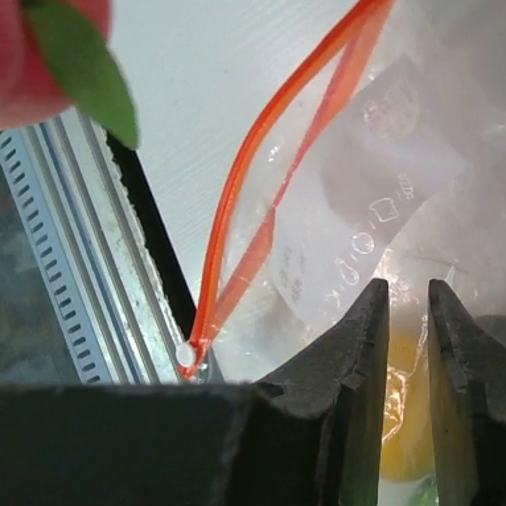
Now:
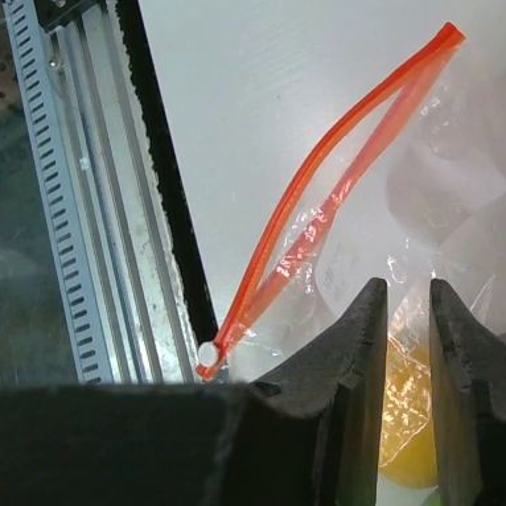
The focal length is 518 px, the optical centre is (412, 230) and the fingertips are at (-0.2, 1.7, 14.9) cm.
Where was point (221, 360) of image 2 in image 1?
[199, 358]
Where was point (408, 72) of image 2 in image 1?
[339, 37]
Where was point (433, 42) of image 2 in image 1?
out of view
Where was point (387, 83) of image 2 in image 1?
[315, 56]
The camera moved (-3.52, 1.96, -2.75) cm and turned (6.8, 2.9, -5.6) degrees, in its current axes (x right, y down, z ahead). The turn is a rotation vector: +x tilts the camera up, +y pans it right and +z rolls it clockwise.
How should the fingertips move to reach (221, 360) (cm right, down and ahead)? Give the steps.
Same point in image 1: (199, 358)
Lens distortion: small
Without the rotation = (199, 358) rotated by (-6.8, -2.9, 5.6) degrees = (144, 405)
Shift in x = 144 - 221 = -77 px
Pixels from centre = 144 - 412 = -268 px
Depth = (focal length * move right - pixels from centre * move ahead) / shift = (518 * (-3.52) - (-268) * (-2.75)) / (-77) = (-1823.36 - 737) / (-77) = -2560.36 / (-77) = 33.3 cm
Right of the camera = (x - centre x) * depth / focal length = (221 - 412) * 33.3 / 518 = -12.3 cm
Down from the camera = (y - centre y) * depth / focal length = (360 - 230) * 33.3 / 518 = 8.4 cm
From the fingertips = (right, down, depth) - fingertips = (-12.3, 8.4, 33.3) - (-0.2, 1.7, 14.9) = (-12.1, 6.7, 18.4) cm
Would the fingertips close on that exact spot? no
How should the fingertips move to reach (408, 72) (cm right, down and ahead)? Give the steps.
Same point in image 1: (339, 37)
Lens distortion: small
Without the rotation = (339, 37) rotated by (-6.8, -2.9, 5.6) degrees = (331, 96)
Shift in x = 331 - 408 = -77 px
Pixels from centre = 331 - 412 = -81 px
Depth = (focal length * move right - pixels from centre * move ahead) / shift = (518 * (-3.52) - (-81) * (-2.75)) / (-77) = (-1823.36 - 222.75) / (-77) = -2046.11 / (-77) = 26.6 cm
Right of the camera = (x - centre x) * depth / focal length = (408 - 412) * 26.6 / 518 = -0.2 cm
Down from the camera = (y - centre y) * depth / focal length = (72 - 230) * 26.6 / 518 = -8.1 cm
From the fingertips = (right, down, depth) - fingertips = (-0.2, -8.1, 26.6) - (-0.2, 1.7, 14.9) = (0.0, -9.8, 11.7) cm
Would the fingertips close on that exact spot? no
